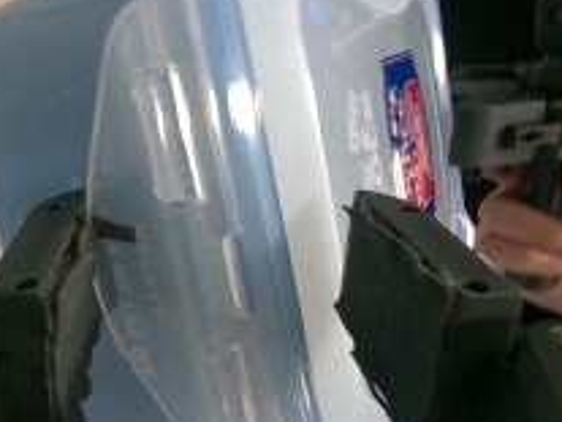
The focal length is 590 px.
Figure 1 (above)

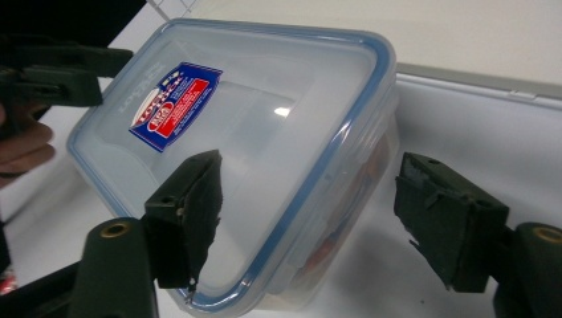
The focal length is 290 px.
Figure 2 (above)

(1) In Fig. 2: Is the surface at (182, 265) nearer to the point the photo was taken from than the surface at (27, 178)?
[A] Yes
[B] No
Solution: A
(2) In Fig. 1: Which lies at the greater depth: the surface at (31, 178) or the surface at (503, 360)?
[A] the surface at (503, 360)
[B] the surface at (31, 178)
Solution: B
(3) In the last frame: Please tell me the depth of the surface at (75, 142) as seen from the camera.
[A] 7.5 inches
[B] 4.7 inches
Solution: A
